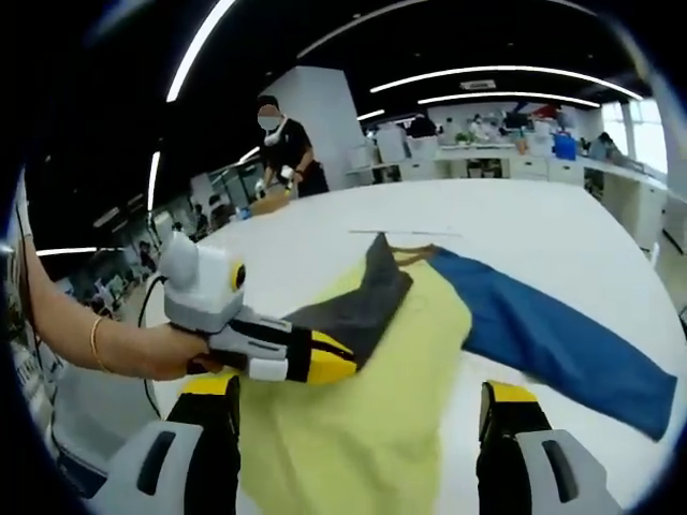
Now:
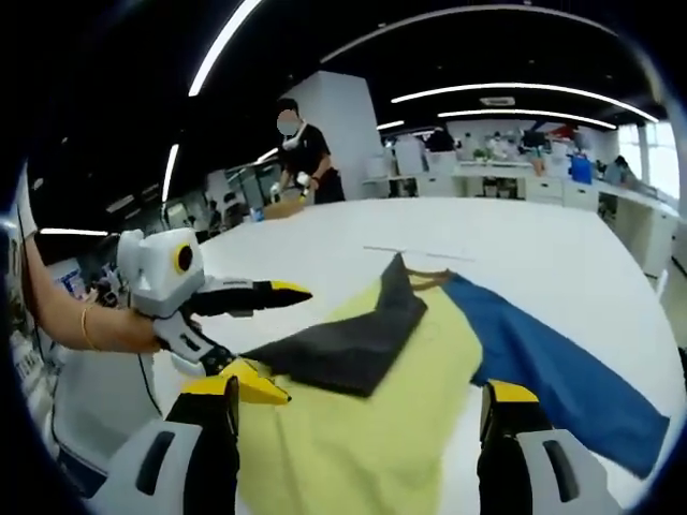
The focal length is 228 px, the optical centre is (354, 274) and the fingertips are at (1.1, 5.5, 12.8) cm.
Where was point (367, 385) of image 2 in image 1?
[357, 360]
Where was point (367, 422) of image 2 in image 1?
[360, 396]
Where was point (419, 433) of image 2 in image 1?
[412, 405]
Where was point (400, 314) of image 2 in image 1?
[386, 290]
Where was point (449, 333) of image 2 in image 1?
[436, 303]
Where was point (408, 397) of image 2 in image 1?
[399, 368]
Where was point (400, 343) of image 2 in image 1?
[388, 317]
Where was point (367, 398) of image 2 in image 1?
[358, 373]
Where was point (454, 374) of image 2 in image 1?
[445, 343]
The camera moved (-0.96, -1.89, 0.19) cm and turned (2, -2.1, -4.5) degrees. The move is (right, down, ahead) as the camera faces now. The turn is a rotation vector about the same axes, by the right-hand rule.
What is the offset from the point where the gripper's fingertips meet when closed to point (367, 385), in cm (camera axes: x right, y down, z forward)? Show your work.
Match in image 1: (357, 360)
Lens distortion: too large to triangulate
Depth ≈ 21.0 cm
Right of the camera ≈ 1.3 cm
Down from the camera ≈ 11.1 cm
From the fingertips = (right, down, depth) − fingertips = (1.3, 11.1, 21.0) − (1.1, 5.5, 12.8) = (0.2, 5.6, 8.2) cm
Between the fingers? no
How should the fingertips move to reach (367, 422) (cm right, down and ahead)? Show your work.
Match in image 1: (360, 396)
Lens distortion: too large to triangulate
Depth ≈ 17.4 cm
Right of the camera ≈ 1.2 cm
Down from the camera ≈ 13.3 cm
From the fingertips = (right, down, depth) − fingertips = (1.2, 13.3, 17.4) − (1.1, 5.5, 12.8) = (0.1, 7.8, 4.6) cm
Between the fingers? no
